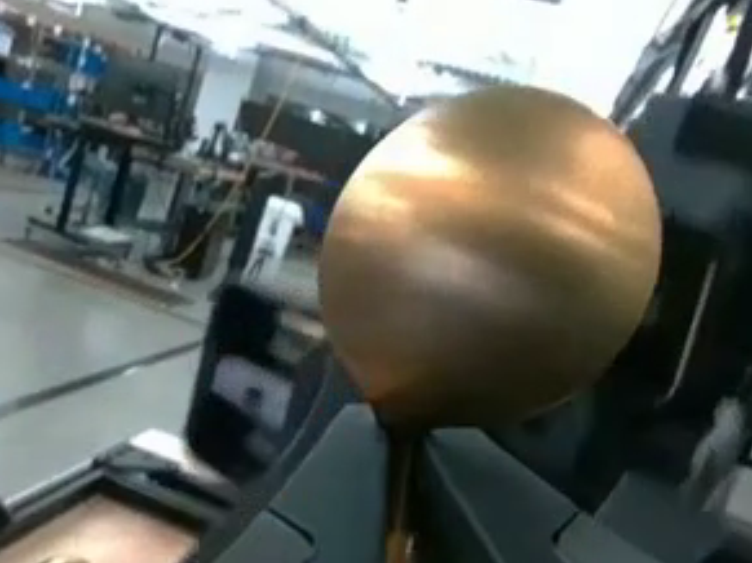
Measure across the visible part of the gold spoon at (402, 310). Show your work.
Physical size ≈ 3.1 cm
Edges: (323, 247), (531, 413)
Size in pixels = √((531 - 323)² + (413 - 247)²) = 266 px
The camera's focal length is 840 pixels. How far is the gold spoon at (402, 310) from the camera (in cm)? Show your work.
Depth = focal length · physical size / size in pixels = 840 · 3.1 / 266 = 9.8 cm
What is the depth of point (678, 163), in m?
0.227
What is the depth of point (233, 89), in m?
5.755
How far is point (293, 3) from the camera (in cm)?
547.9
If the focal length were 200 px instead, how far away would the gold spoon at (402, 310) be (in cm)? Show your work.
Depth = focal length · physical size / size in pixels = 200 · 3.1 / 266 = 2.3 cm
